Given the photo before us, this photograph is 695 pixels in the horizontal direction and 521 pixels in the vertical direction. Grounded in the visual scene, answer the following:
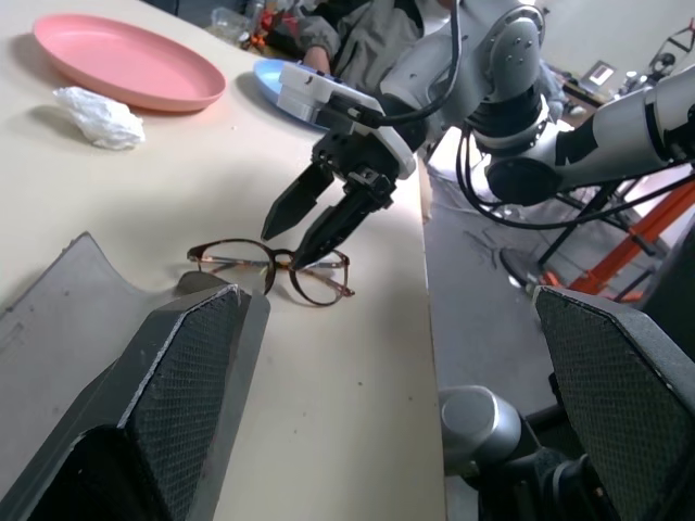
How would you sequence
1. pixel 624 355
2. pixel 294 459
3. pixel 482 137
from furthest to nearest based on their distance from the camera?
pixel 482 137 > pixel 294 459 > pixel 624 355

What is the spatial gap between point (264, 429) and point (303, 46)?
1262mm

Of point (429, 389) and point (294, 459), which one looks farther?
point (429, 389)

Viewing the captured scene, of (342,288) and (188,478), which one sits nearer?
(188,478)

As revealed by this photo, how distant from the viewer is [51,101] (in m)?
0.377

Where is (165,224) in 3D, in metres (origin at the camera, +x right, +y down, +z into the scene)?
(-0.134, -0.029, 0.315)

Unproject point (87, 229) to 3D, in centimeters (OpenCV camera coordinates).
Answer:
(-17.1, -2.2, 28.1)

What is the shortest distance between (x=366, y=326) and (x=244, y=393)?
0.414ft

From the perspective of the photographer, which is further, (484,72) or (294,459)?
(484,72)

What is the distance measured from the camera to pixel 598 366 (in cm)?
7.7

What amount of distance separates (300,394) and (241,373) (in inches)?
1.87

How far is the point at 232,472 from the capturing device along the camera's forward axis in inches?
8.01

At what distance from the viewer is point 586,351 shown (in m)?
0.081

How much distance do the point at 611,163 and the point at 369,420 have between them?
0.968 ft

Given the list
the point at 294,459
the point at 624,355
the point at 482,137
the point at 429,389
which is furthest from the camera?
the point at 482,137

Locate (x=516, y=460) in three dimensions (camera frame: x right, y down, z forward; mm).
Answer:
(162, 190, 406)

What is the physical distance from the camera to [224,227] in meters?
0.340

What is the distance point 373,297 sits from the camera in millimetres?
352

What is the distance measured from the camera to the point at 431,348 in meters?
0.336

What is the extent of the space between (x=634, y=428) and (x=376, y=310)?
10.84 inches

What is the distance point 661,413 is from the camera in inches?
2.43

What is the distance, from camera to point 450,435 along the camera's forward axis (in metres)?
0.444

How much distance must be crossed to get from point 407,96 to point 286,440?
23.2 cm
